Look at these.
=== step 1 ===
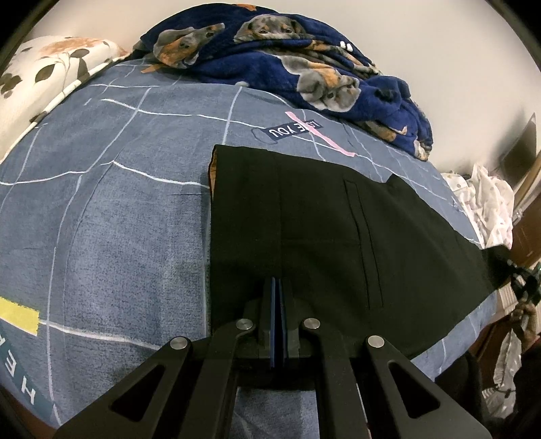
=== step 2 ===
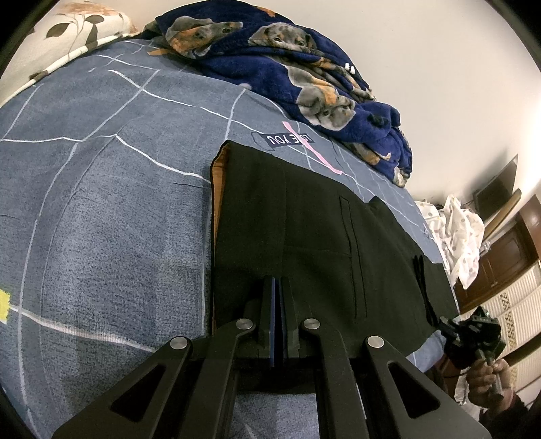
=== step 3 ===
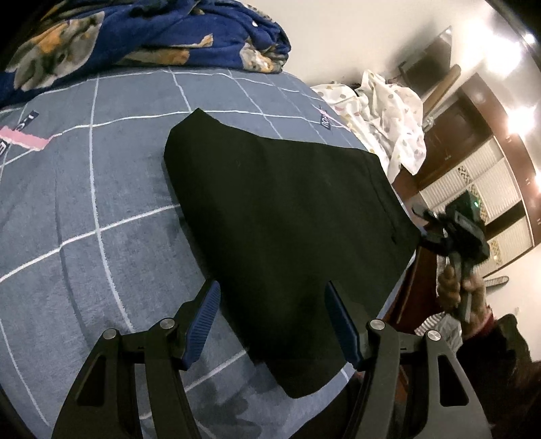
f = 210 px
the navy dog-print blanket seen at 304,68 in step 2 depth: 30.8 cm
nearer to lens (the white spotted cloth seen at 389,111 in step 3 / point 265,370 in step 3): point 265,370 in step 3
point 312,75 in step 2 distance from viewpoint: 32.3 cm
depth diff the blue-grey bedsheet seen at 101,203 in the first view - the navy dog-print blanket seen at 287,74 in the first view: -18.5 cm
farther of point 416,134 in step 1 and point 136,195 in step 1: point 416,134 in step 1
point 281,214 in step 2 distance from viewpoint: 14.8 cm
